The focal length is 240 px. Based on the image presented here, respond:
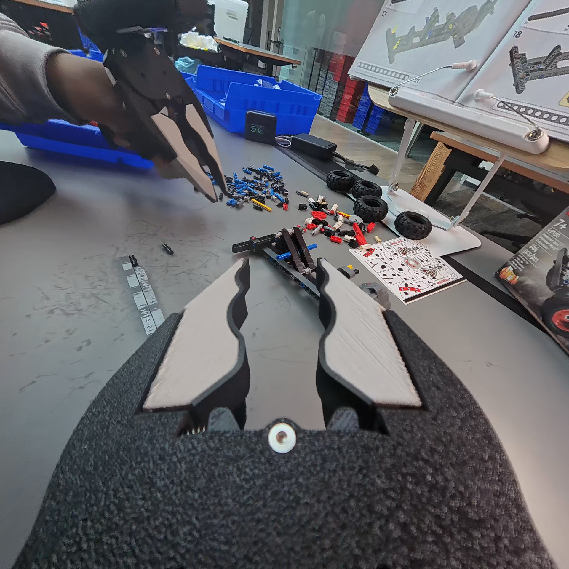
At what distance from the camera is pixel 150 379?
2.67 inches

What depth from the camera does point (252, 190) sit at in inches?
15.75

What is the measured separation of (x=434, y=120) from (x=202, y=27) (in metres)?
3.520

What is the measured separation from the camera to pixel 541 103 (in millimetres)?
265

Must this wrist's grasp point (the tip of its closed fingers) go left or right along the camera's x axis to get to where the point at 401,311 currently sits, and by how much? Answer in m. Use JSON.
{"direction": "right", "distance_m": 0.131}

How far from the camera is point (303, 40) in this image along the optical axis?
4523mm

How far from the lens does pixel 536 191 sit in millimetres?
1218

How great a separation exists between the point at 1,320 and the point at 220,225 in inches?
8.51

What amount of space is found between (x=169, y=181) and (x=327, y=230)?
0.261 metres

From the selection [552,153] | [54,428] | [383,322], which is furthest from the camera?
[552,153]

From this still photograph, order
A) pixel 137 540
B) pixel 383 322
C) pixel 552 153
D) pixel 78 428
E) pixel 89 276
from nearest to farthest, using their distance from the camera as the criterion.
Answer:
pixel 137 540 < pixel 78 428 < pixel 383 322 < pixel 89 276 < pixel 552 153

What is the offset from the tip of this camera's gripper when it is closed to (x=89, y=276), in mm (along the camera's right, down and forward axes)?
(-183, 7, 71)

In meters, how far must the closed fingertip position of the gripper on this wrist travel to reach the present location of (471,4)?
0.449

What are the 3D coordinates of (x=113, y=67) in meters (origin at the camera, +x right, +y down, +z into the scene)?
(-0.159, -0.201, 0.221)

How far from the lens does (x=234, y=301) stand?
99mm

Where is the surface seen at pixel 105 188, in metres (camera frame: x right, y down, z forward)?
(-0.248, -0.133, 0.332)

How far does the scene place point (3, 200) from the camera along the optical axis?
0.251 m

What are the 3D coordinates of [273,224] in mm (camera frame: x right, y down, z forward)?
(-16, -88, 347)

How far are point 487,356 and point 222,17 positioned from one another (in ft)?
15.792

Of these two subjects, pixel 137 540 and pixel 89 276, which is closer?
pixel 137 540

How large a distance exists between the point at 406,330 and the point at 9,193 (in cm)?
40.2

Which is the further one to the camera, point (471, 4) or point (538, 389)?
point (471, 4)

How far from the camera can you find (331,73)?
439.7cm

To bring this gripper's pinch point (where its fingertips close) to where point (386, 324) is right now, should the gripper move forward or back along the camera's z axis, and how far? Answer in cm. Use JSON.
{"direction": "back", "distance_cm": 6.5}

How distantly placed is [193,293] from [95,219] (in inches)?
6.56

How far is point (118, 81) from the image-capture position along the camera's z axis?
0.223 metres

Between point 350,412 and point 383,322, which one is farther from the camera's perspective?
point 383,322
